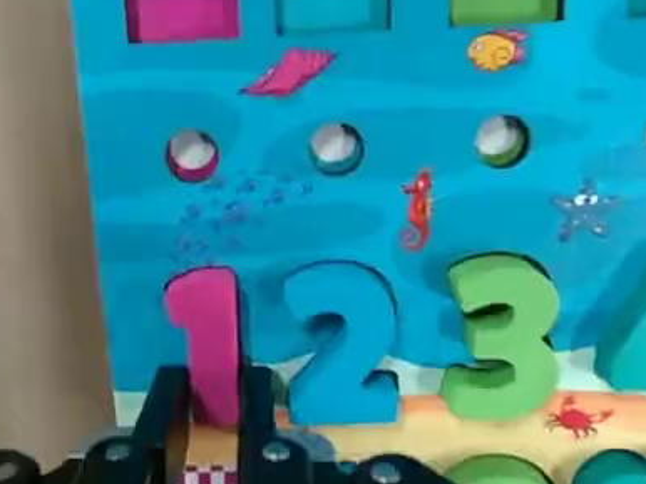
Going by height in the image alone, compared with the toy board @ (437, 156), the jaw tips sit lower.
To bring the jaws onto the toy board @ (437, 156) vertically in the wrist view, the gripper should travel 5.9 centimetres up.
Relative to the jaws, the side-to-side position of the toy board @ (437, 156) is 5.0 centimetres to the right.
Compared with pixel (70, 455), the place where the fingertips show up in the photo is higher.
